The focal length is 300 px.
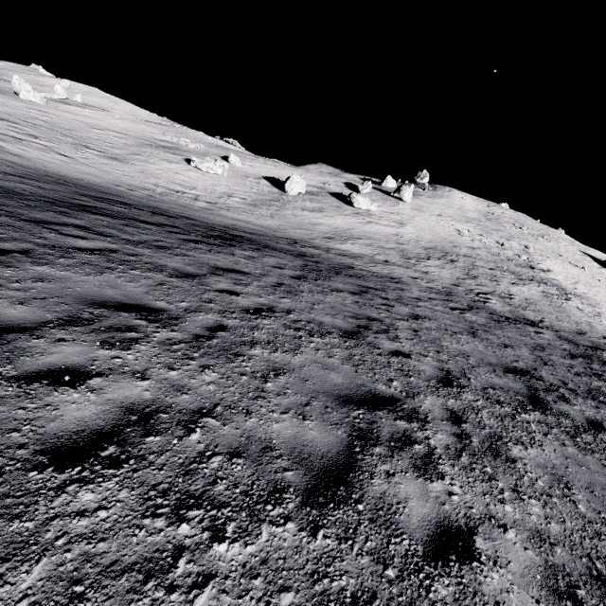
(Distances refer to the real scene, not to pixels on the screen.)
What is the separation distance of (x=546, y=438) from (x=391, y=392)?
275cm

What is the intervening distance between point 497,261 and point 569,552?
3211 cm

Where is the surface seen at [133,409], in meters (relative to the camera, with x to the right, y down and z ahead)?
(-1.70, 1.07, 3.03)

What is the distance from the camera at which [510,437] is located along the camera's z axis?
473 centimetres

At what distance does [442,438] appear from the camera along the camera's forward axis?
4.16m

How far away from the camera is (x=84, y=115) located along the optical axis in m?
36.5

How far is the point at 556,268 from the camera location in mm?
37500

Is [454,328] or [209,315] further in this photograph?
[454,328]

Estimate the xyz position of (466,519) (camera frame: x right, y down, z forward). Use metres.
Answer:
(1.62, 2.15, 3.01)

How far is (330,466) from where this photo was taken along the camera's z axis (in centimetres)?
312

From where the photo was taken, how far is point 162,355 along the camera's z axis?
4.01m

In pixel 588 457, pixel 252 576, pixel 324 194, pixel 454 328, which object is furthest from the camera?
pixel 324 194

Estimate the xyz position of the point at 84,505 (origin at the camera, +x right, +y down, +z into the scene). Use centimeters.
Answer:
(-153, 142, 212)

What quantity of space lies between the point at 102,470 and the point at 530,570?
12.4ft

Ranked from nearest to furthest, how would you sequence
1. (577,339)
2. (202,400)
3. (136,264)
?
(202,400)
(136,264)
(577,339)

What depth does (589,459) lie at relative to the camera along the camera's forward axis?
191 inches

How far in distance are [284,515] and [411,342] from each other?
594 centimetres

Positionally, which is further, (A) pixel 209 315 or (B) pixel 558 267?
(B) pixel 558 267

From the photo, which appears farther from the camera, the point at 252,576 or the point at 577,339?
the point at 577,339

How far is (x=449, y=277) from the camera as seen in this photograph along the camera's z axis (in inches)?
811

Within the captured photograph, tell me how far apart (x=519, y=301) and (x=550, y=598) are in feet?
67.4

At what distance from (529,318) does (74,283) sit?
19.4 metres

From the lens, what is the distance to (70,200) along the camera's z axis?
1125cm
